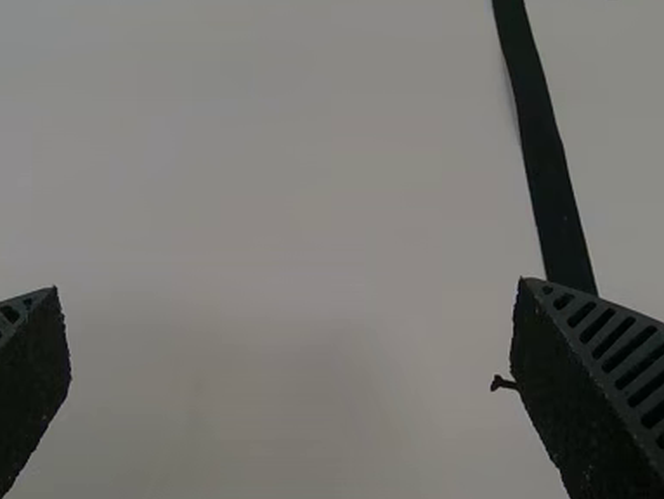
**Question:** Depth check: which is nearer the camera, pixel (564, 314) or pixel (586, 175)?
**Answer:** pixel (564, 314)

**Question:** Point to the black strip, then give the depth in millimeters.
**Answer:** (540, 137), 416 mm

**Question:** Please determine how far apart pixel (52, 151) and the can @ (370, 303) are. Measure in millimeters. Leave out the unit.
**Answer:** can not visible

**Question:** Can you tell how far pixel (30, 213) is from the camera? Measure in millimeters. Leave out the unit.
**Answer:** 378

